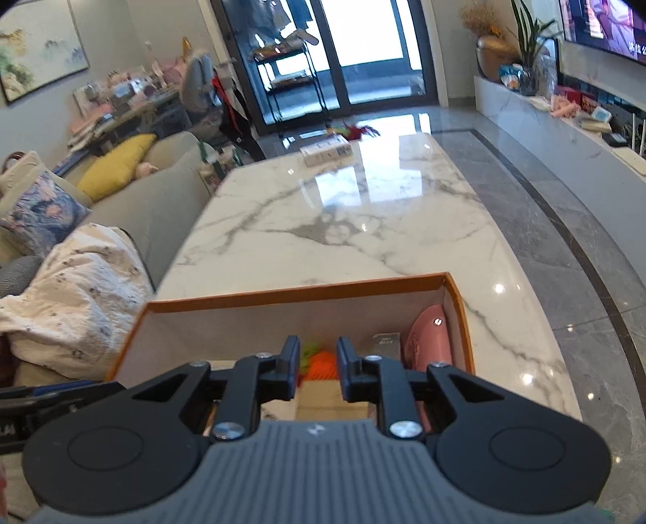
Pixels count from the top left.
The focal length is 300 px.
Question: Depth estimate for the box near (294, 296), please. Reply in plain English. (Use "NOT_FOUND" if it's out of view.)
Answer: Measured from the camera, the box near (294, 296) is 252 mm away.

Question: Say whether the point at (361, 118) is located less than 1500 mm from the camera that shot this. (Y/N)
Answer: N

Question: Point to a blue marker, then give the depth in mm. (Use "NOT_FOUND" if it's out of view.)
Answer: NOT_FOUND

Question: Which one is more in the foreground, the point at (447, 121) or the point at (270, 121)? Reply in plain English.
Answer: Of the point at (447, 121) and the point at (270, 121), nearest the camera position is the point at (447, 121).

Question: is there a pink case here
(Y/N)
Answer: Y

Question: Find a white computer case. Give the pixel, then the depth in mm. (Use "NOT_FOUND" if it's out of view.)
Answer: NOT_FOUND

